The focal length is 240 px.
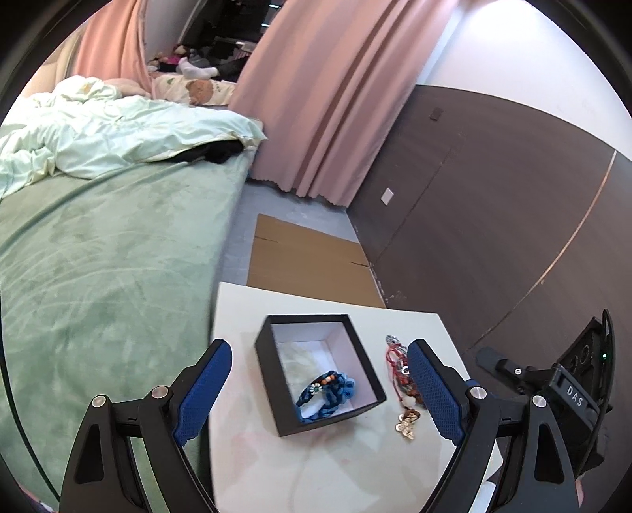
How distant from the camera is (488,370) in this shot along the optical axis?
0.455 feet

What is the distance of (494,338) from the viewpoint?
618 millimetres

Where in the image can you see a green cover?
(99,276)

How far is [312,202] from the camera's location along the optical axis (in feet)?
5.788

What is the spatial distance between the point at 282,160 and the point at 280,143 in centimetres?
11.4

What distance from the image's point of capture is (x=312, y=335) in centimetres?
29.7

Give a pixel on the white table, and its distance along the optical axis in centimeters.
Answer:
(316,466), 19.0 centimeters

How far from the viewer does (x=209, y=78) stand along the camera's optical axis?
43.12 inches

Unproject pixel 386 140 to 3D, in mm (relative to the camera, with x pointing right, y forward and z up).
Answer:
(491, 1506, 961)

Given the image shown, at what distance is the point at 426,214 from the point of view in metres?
1.057

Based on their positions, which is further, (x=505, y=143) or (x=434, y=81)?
(x=434, y=81)

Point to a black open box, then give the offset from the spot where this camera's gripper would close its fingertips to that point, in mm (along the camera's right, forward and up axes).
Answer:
(273, 357), offset (-42, 89, -45)

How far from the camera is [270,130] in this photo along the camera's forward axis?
1329 mm

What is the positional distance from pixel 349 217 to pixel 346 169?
0.380 m

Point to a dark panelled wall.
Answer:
(494,197)

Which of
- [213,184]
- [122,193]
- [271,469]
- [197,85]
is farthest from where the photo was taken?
[197,85]

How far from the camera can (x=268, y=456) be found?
0.595ft

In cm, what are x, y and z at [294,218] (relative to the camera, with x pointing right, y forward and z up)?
(-14.4, 148.2, 34.8)

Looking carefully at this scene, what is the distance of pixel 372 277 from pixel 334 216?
2.036 feet

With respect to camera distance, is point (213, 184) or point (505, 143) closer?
point (213, 184)

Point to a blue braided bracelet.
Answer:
(326, 395)

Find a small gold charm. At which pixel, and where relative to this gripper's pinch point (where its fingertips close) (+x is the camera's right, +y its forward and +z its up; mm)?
(407, 426), offset (118, 129, -166)

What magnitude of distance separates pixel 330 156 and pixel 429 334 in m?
1.383
